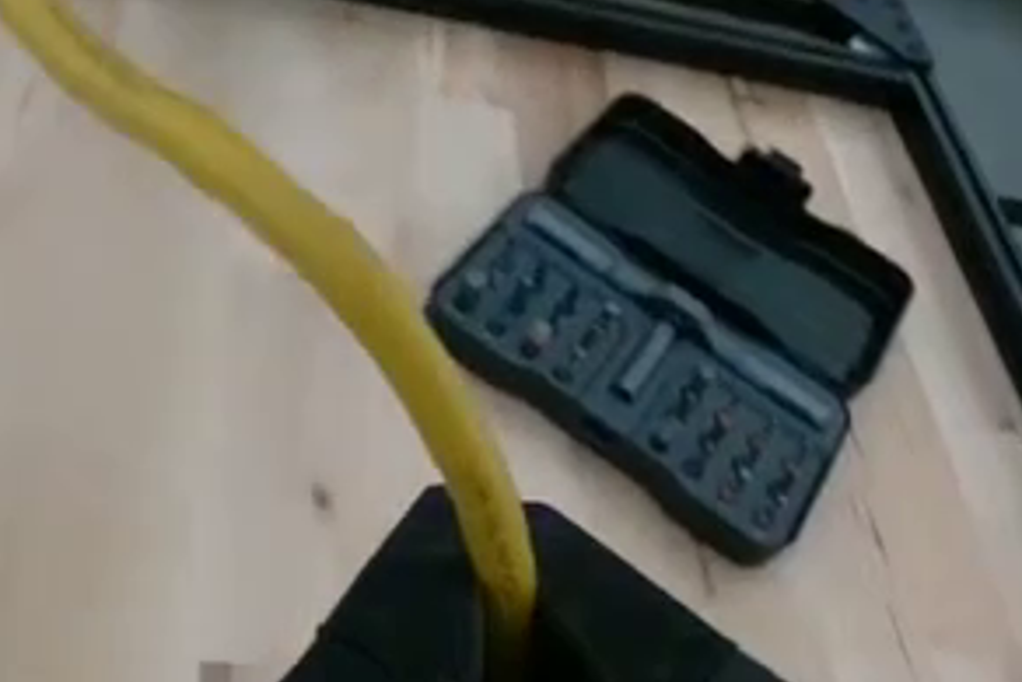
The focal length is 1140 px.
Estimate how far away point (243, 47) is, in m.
0.497
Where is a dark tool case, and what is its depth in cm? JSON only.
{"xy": [656, 302], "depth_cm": 43.9}
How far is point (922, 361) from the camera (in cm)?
49.6
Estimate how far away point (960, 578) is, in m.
0.430
